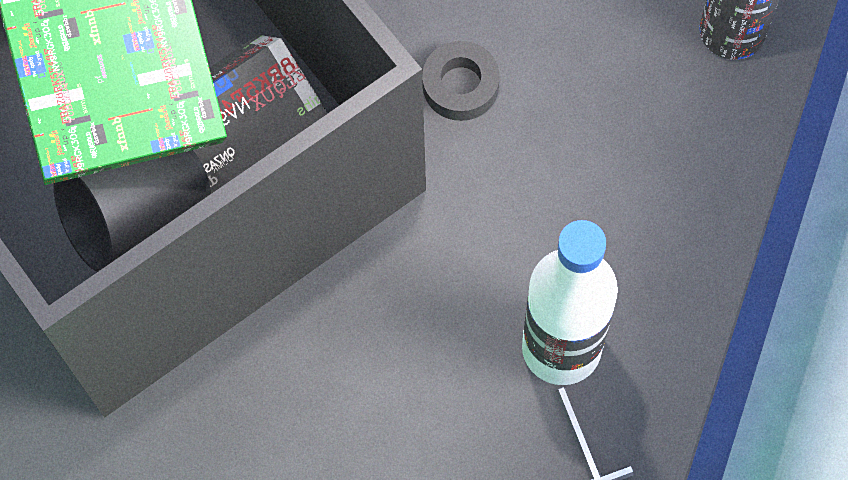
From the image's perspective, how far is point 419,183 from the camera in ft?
4.623

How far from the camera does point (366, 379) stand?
1.381 metres

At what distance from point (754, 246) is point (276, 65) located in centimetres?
38.9

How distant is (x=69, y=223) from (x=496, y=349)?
1.080 feet

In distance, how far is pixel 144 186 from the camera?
4.197ft

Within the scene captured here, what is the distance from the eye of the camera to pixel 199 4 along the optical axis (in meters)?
1.486

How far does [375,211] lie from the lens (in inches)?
54.93

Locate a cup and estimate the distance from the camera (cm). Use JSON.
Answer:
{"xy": [127, 204], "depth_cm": 126.8}

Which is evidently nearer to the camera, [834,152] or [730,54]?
[730,54]

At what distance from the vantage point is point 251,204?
1.223m

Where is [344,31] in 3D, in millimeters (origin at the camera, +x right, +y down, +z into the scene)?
(-56, -146, 1292)

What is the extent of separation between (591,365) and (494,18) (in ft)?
1.004

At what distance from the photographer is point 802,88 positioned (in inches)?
57.37

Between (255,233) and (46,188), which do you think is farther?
(46,188)

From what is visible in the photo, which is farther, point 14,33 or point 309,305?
point 309,305

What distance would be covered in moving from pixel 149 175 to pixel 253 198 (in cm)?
10.6

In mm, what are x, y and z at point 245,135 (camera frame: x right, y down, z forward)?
(-133, -78, 1371)

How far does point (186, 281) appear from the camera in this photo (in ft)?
4.129
